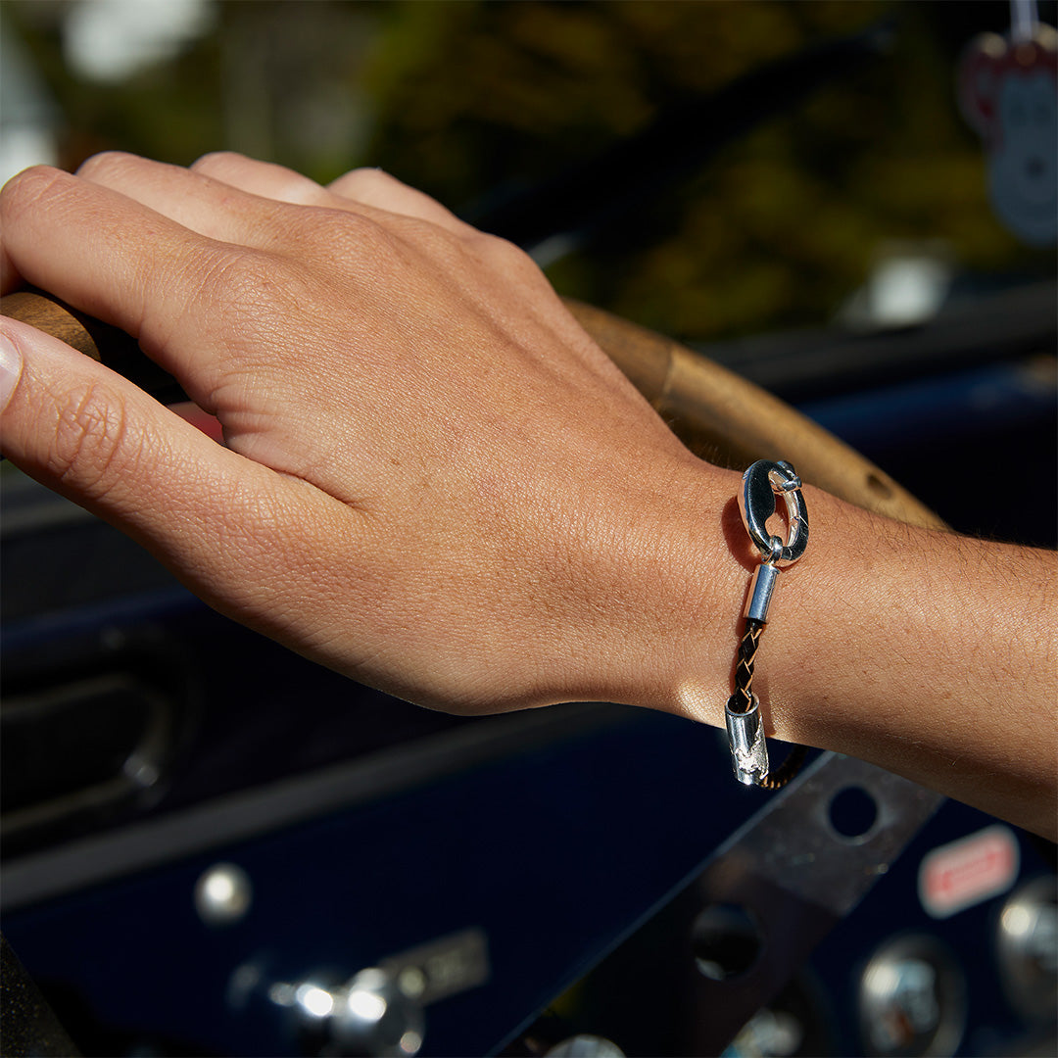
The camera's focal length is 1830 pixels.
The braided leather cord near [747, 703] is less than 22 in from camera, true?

Yes

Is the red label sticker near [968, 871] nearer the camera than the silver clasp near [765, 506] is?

No

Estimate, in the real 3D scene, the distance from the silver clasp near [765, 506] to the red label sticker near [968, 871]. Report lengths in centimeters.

Roughly 36 cm

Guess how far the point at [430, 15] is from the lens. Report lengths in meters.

Roughly 0.71 m

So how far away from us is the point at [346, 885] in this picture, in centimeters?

Roughly 54 cm

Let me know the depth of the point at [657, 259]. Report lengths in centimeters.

Roughly 81 cm

